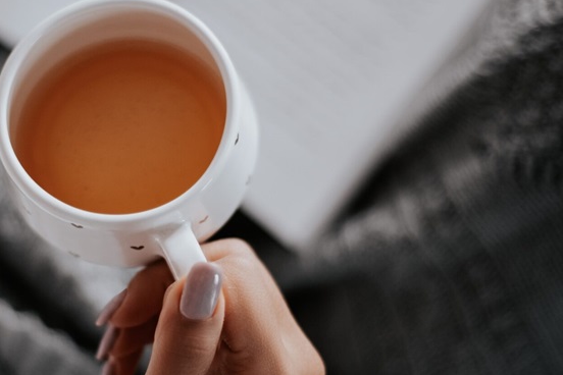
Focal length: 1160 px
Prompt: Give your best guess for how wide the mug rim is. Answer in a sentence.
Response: I'd say 0.084 m.

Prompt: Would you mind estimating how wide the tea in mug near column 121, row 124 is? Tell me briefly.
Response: 0.079 m, roughly.

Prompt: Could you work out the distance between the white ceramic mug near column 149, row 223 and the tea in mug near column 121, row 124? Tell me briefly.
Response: roughly 0.059 m

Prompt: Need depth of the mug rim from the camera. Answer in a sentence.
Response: I'd estimate 0.410 m.

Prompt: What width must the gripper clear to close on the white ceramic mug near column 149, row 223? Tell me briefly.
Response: 0.099 m or so.

